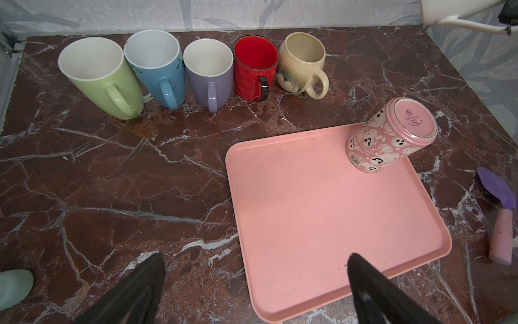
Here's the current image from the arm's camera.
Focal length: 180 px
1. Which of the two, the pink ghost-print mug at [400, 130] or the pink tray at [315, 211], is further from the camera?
Farther: the pink tray
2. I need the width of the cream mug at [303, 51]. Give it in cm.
8.8 cm
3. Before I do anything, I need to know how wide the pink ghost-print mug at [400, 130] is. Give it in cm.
Just about 8.0 cm.
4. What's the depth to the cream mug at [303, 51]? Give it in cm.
It's roughly 40.1 cm from the lens.
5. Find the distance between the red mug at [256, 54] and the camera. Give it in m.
Looks like 0.381 m.
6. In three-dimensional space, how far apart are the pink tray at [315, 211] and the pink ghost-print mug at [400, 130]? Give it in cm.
I get 17.7 cm.
